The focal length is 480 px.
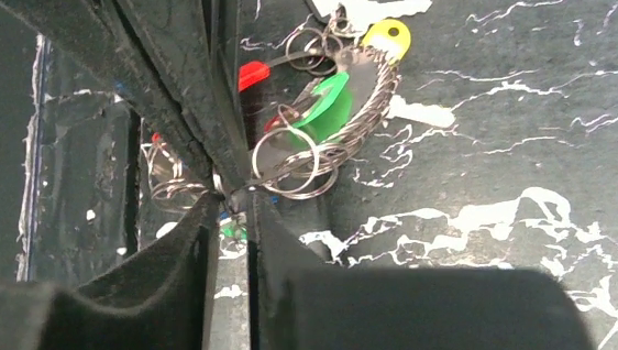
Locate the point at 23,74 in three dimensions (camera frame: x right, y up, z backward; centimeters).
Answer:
(-18.6, 6.5, -28.8)

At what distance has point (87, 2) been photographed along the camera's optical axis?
9.3 cm

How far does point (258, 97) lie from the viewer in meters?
0.261

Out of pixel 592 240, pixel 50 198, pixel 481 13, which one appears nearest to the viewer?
pixel 592 240

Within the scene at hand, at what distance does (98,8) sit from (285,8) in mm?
183

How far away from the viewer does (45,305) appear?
39mm

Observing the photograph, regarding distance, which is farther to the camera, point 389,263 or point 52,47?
point 52,47

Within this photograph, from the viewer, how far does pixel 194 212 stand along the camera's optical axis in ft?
0.410

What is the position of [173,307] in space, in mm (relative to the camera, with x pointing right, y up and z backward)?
(-24, -23, -84)

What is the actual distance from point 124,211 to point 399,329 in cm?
25.9

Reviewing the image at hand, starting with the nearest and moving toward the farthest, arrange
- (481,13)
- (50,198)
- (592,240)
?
(592,240) → (481,13) → (50,198)

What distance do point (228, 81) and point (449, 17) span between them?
157 mm

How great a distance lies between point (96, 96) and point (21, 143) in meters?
0.057

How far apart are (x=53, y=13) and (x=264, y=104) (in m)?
0.169

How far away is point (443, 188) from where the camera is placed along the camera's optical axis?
0.788 ft

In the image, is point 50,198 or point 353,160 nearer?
point 353,160

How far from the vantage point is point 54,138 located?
0.918ft

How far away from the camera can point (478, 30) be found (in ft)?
0.817

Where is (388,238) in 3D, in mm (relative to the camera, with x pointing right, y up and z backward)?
(38, -30, -241)

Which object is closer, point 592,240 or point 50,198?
point 592,240

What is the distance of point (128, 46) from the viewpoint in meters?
0.104

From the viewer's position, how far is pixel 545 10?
9.67 inches

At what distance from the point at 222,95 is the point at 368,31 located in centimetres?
14.7
